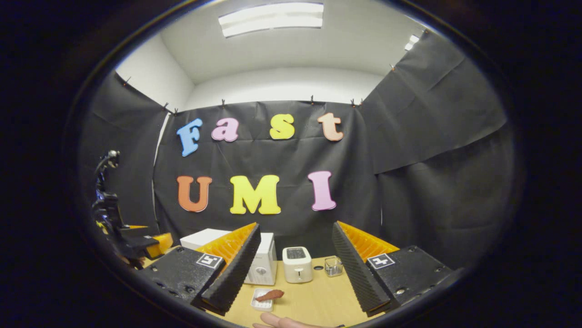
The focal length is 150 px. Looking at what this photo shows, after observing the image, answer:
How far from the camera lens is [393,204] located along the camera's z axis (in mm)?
725

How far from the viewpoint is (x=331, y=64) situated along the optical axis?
1794mm

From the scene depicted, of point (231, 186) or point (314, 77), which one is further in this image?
point (314, 77)

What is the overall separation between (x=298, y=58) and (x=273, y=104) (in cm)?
142.0

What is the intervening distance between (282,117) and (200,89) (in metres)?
1.816

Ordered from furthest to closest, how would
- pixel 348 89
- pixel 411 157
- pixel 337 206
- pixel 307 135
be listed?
pixel 348 89, pixel 307 135, pixel 337 206, pixel 411 157

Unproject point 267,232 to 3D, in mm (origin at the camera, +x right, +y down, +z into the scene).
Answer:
(-171, 500, 884)

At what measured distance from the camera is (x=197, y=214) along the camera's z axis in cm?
83.1

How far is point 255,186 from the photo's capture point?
982 mm

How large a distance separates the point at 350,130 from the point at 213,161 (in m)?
1.102

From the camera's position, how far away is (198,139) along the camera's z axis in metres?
0.961

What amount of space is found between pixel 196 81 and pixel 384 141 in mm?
2860

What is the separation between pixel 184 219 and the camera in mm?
785

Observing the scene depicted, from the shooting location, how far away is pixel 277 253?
32.70 inches

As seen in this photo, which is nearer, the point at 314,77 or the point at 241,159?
the point at 241,159

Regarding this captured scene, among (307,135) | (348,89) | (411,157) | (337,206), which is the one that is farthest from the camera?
(348,89)

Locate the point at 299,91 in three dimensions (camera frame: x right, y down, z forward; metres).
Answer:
(0.088, -1.073, 1.608)

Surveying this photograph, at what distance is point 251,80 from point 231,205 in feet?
6.203

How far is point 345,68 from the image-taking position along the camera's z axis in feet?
6.083

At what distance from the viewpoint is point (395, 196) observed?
2.377ft

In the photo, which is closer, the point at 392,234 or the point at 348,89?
the point at 392,234

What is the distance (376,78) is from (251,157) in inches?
98.99

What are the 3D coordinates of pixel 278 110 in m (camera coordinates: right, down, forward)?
(-0.120, -0.547, 1.163)
